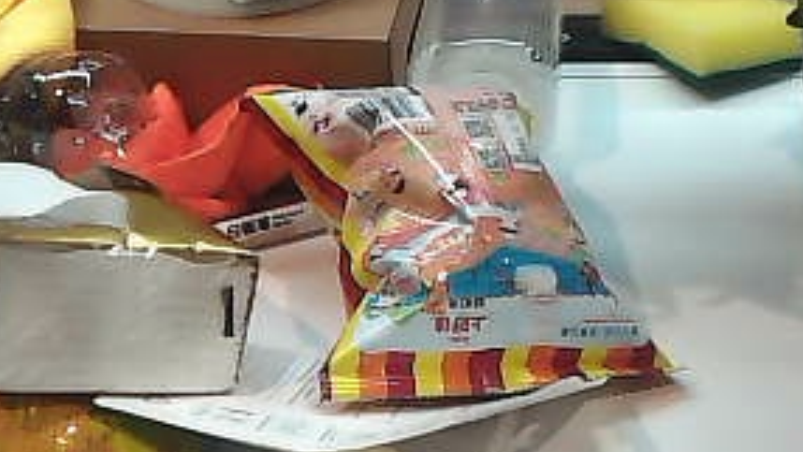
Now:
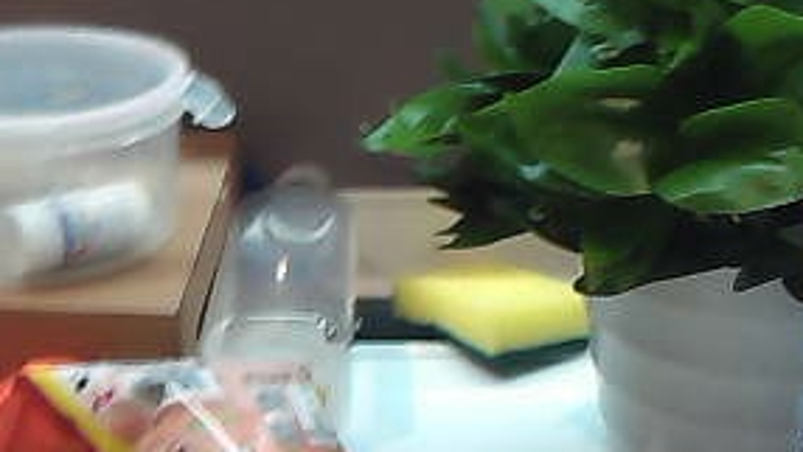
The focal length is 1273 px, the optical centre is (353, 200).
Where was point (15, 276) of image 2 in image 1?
[236, 3]
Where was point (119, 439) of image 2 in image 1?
[338, 160]
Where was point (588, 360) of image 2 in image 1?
[800, 83]
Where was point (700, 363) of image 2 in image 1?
out of view
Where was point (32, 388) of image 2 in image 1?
[256, 110]
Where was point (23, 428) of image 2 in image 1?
[250, 145]
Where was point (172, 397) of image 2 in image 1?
[386, 122]
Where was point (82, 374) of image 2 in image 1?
[302, 99]
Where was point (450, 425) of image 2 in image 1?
[654, 147]
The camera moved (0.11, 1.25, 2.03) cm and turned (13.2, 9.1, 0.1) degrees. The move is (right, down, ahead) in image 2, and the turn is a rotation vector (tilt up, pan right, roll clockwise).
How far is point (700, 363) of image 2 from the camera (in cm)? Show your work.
Same point in image 1: out of view, so can't triangulate
Estimated depth ≈ 52.9 cm
